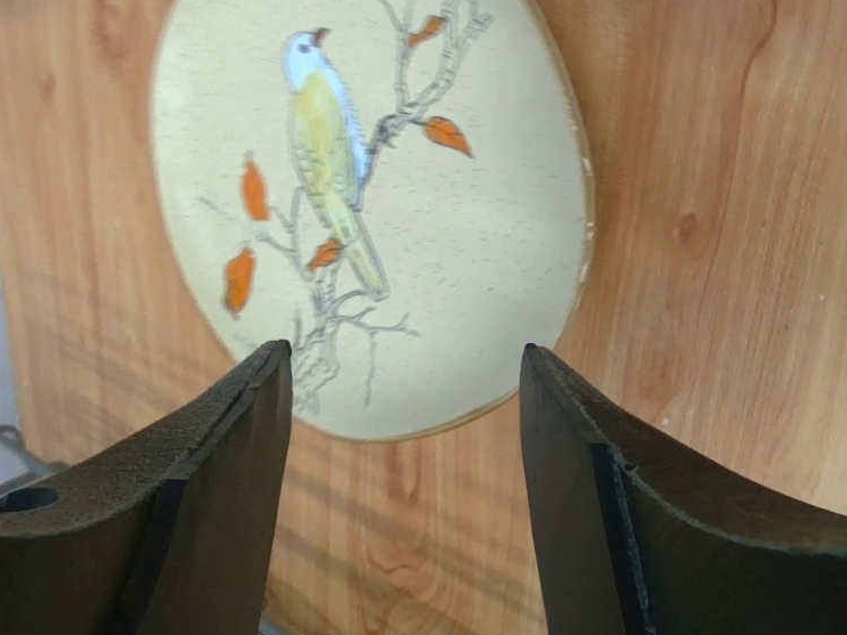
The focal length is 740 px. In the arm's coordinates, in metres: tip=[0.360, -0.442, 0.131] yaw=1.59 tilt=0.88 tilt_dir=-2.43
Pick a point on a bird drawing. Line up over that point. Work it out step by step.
Bird drawing: at (325, 135)
Going straight down, the gripper lands at: (588, 286)
Error right in the picture ≈ -0.115 m
Error up in the picture ≈ 0.038 m
Picture right, in the arm's axes = (cos(yaw), sin(yaw)) = (cos(1.59), sin(1.59)) = (-0.019, 1.000)
Picture up, in the arm's axes = (-sin(yaw), cos(yaw)) = (-1.000, -0.019)
Move = error right × picture right + error up × picture up = -0.115 × (-0.019, 1.000) + 0.038 × (-1.000, -0.019) = (-0.036, -0.116) m
Goal = tip + move = (0.360, -0.442) + (-0.036, -0.116) = (0.324, -0.558) m
Length of the move = √((-0.036)² + (-0.116)²) = 0.121 m
Lined up before the move (within 0.02 m)? 0.121 ≥ 0.02, so no
